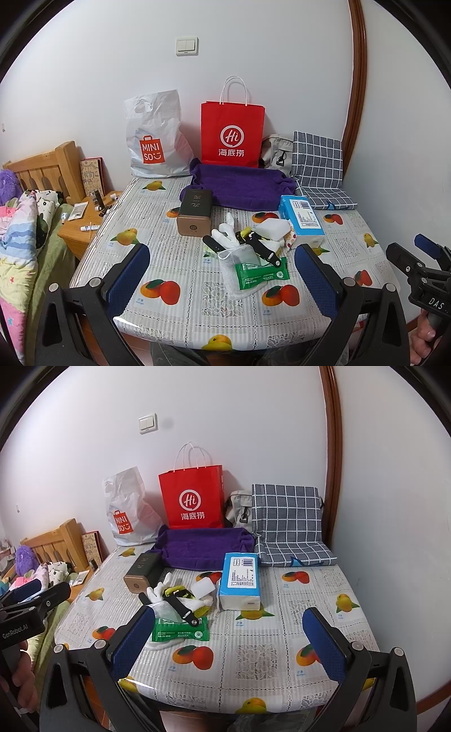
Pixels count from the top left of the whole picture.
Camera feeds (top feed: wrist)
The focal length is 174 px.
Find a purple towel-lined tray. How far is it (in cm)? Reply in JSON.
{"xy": [242, 187], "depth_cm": 61.5}
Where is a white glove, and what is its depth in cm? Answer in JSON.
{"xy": [225, 230], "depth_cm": 38.9}
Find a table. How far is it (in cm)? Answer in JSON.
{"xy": [197, 309], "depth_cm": 27.3}
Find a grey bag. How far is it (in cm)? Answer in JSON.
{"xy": [274, 153], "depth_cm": 66.4}
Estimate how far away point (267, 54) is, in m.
0.517
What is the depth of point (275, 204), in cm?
51.3
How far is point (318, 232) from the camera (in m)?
0.377
